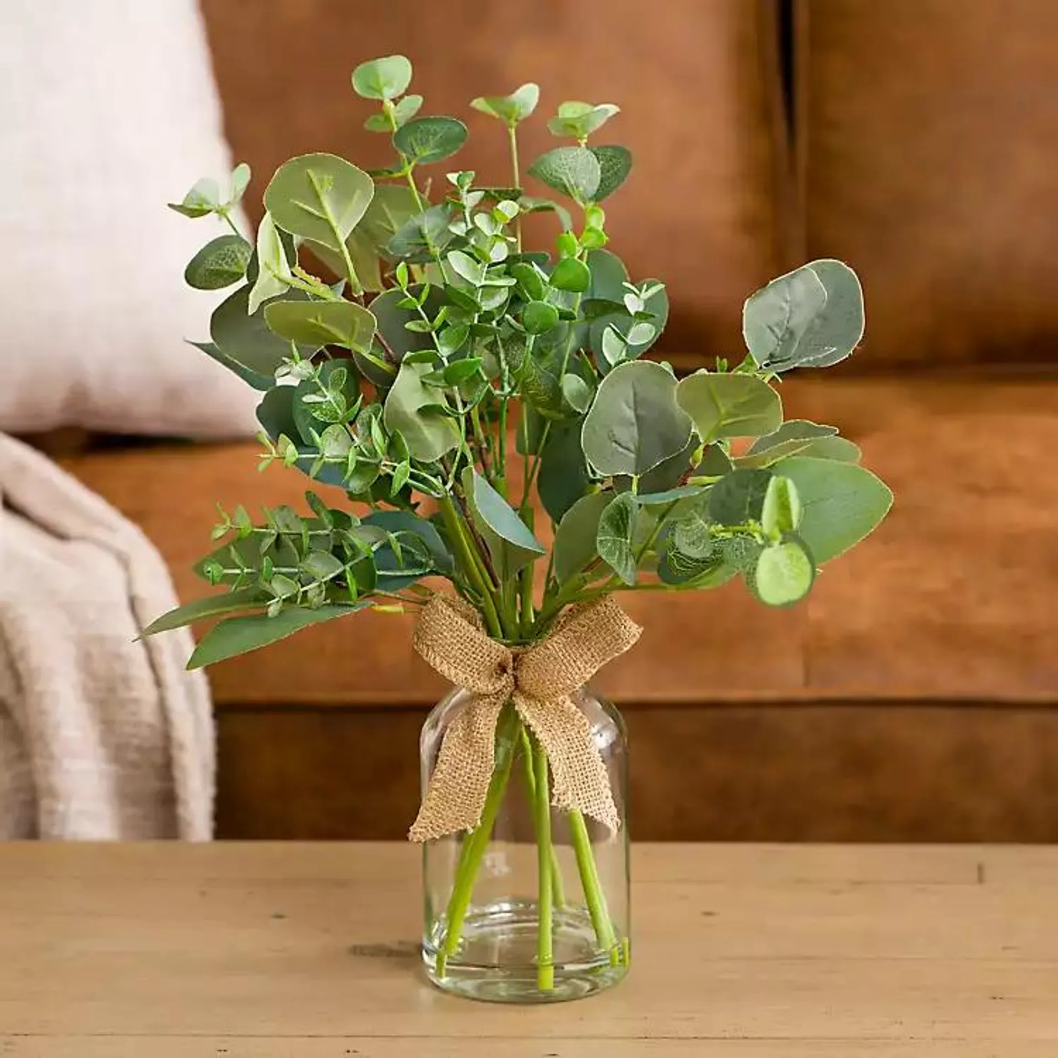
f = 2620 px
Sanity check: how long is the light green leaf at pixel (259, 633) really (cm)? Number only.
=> 7.8
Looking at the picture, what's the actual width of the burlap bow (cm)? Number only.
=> 9.7
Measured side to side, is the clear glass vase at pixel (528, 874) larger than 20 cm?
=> No
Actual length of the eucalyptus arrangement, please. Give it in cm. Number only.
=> 40.3
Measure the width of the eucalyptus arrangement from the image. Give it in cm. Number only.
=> 28.1
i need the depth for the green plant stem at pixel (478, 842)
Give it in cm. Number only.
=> 116.5
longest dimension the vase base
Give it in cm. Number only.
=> 9.0
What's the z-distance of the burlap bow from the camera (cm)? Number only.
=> 113.2
